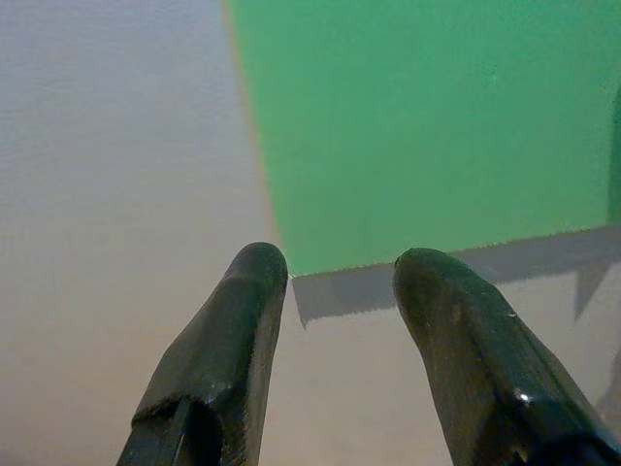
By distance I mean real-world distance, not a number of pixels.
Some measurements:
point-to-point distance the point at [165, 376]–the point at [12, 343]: 332 mm
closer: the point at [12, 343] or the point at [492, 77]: The point at [492, 77]
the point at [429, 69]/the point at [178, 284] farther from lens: The point at [178, 284]
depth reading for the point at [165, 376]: 62 mm
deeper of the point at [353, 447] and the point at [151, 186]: The point at [353, 447]
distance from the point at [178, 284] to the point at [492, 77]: 240 mm
